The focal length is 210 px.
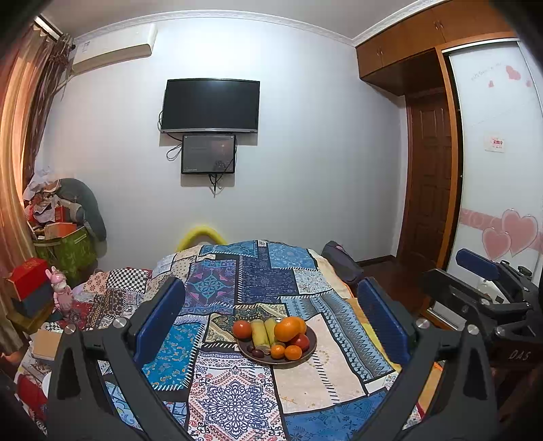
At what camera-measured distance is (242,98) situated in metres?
1.352

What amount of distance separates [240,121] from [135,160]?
846 mm

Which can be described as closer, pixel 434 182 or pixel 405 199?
pixel 434 182

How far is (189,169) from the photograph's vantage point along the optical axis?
1352 mm

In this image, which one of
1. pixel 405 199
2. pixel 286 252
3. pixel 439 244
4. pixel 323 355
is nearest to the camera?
pixel 323 355

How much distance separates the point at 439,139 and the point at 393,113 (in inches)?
24.48

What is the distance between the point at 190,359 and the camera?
0.357m

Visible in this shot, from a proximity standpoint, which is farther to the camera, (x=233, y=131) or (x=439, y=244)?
(x=439, y=244)

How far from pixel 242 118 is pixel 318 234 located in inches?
46.23

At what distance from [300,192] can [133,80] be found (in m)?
1.715

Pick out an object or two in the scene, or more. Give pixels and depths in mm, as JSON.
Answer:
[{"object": "brown plate", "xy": [311, 349], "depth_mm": 405}]

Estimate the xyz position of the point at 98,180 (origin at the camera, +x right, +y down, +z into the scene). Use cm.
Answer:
(-136.6, -29.6, 119.5)

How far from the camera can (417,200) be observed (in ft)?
6.017

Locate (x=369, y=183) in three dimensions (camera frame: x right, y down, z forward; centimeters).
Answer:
(96.9, -35.0, 190.9)

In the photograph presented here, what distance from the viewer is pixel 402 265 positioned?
2025 mm

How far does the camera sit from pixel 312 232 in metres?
1.833

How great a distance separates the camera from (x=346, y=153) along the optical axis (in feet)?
5.779

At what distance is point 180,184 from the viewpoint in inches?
56.06
